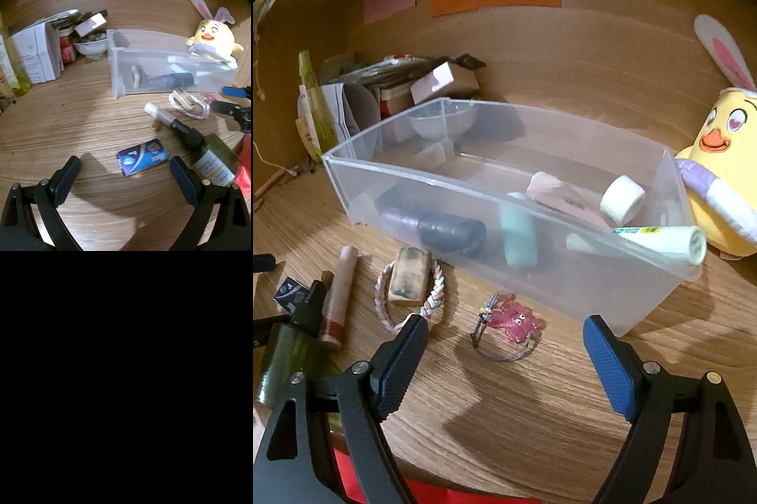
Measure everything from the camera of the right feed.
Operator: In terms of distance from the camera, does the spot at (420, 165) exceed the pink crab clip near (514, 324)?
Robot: yep
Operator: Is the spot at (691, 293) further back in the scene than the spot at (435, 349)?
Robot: yep
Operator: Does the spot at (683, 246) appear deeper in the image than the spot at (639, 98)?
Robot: nope
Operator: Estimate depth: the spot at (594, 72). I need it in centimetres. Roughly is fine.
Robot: 23 centimeters
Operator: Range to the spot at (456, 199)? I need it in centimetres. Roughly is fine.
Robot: 11 centimeters
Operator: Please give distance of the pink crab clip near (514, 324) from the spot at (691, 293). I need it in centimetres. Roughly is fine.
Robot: 15 centimeters
